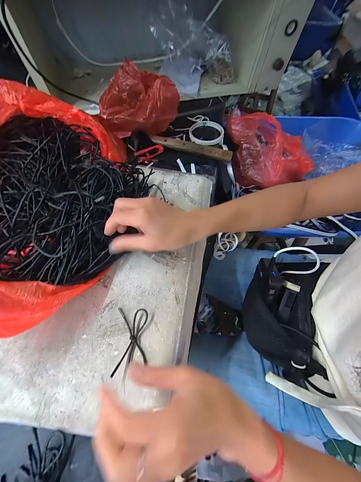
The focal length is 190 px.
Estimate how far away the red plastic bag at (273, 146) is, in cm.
61.2
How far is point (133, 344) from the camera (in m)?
0.23
